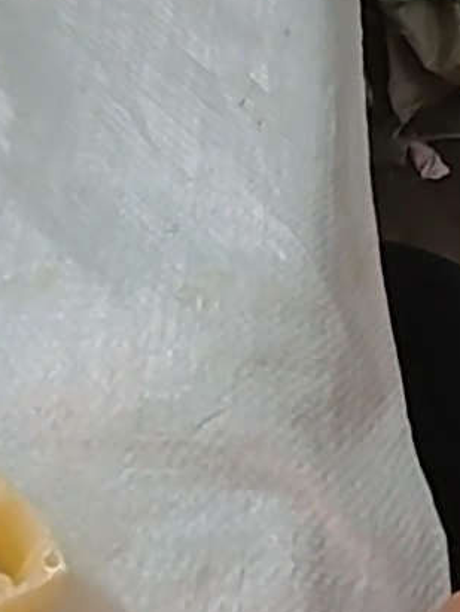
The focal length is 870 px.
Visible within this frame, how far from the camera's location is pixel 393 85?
101.6 centimetres

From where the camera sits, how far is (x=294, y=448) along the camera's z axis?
27.4cm

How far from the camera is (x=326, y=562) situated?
26.5 cm

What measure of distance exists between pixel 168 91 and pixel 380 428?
156mm

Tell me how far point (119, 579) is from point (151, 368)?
64mm

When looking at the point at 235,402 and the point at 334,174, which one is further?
the point at 334,174

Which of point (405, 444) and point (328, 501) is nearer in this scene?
point (328, 501)

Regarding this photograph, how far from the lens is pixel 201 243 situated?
30.9cm

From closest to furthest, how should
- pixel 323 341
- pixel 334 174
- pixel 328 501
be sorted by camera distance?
1. pixel 328 501
2. pixel 323 341
3. pixel 334 174

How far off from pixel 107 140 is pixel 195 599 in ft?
0.567

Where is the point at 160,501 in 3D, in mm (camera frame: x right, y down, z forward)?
(-21, 60, 275)

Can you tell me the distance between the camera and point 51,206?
0.323m

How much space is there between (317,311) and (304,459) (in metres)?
0.053

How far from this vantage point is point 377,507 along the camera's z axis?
0.275 meters

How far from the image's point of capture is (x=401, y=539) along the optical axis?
0.895 feet

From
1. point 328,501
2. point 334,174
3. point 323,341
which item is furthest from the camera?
point 334,174

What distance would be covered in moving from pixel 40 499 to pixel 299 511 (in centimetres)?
8.0

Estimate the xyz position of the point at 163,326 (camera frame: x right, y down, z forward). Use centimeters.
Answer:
(-2.2, 0.7, 29.0)

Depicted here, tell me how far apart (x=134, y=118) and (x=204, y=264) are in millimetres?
77

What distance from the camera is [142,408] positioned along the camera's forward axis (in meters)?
0.283

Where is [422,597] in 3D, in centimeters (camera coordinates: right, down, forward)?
(5.9, 8.9, 27.1)

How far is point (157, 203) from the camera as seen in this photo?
1.052 feet

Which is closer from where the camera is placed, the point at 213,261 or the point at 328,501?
the point at 328,501
